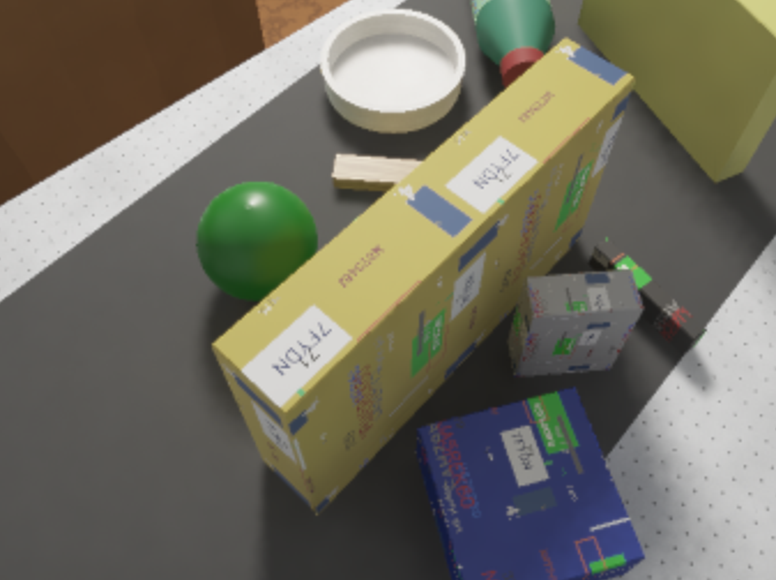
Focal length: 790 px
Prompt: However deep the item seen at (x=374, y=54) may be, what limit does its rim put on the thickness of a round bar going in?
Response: About 9 cm

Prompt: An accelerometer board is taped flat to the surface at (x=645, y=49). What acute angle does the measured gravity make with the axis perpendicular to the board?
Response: About 90°

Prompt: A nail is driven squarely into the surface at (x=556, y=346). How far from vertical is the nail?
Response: About 90°

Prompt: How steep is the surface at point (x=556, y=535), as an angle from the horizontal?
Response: About 0°

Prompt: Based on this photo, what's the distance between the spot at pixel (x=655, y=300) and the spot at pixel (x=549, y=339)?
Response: About 8 cm

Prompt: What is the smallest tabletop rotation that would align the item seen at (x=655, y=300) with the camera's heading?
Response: About 36°

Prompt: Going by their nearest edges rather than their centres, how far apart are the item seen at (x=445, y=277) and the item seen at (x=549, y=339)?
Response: About 1 cm

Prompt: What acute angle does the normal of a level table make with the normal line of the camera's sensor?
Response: About 29°

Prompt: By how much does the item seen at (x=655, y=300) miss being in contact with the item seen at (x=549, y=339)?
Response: About 3 cm

